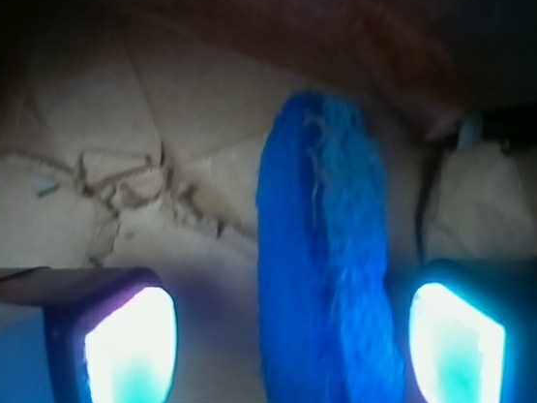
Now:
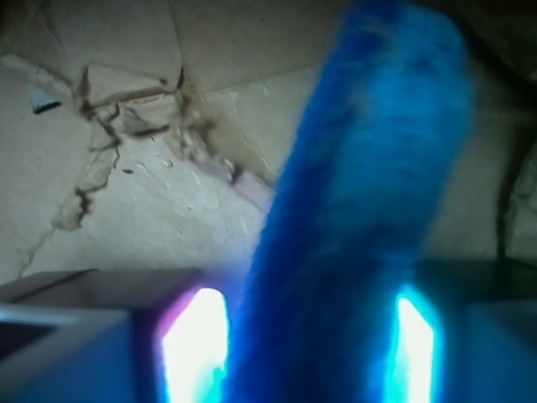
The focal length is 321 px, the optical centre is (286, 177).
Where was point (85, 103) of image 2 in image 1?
[85, 185]
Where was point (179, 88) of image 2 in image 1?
[163, 163]
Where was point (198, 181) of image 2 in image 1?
[189, 236]
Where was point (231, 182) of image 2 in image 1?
[217, 236]
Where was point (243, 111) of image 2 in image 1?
[217, 175]
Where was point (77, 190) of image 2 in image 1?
[90, 257]
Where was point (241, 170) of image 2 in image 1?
[223, 225]
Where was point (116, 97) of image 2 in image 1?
[111, 177]
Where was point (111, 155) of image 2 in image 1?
[114, 224]
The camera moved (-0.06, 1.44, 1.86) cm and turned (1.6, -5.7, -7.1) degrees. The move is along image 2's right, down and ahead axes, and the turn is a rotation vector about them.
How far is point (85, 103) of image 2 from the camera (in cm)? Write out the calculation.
In image 1: (85, 185)
Lens distortion: too large to triangulate
Estimated depth ≈ 6.9 cm
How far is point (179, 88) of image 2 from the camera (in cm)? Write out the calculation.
In image 1: (163, 163)
Lens distortion: small
Without the rotation = (163, 163) rotated by (-1.6, 5.7, 7.1) degrees = (200, 160)
Shift in y = 160 − 88 = 72 px
Pixels from centre = 160 − 177 = -17 px
Depth = (focal length × move down − pixels from centre × move ahead) / shift = (321 × 1.44 − (-17) × 1.86) / 72 = (462.24 − (-31.62)) / 72 = 493.86 / 72 = 6.9 cm
